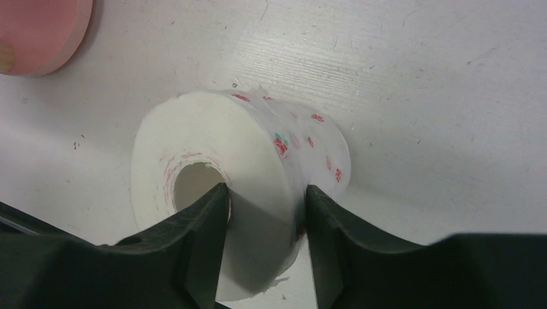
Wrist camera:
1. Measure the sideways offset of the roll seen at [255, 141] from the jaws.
0.4 cm left
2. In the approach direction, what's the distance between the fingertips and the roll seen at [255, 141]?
0.5 cm
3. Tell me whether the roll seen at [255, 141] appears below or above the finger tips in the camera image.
above
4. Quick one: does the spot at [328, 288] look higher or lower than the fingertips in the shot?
lower
